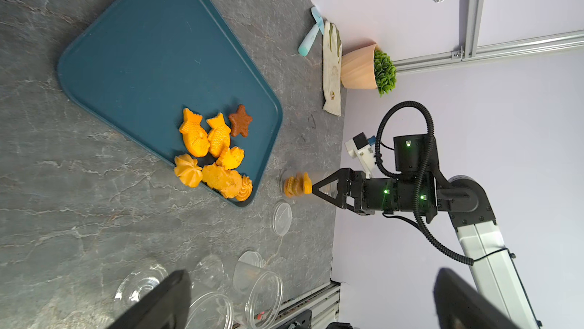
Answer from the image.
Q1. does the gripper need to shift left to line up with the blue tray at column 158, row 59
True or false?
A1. true

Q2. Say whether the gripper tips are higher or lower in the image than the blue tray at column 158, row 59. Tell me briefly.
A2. In the image, the gripper tips appear lower than the blue tray at column 158, row 59.

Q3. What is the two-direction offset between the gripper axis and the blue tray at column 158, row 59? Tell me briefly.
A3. Move 18.1 cm left and 3.8 cm up.

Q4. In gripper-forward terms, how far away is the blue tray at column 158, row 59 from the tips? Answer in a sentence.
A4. Only counting the approach direction, the blue tray at column 158, row 59 is forward of the fingertip plane by 25.1 cm.

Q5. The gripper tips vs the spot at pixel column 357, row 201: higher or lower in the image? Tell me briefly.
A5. The gripper tips are lower in the image.

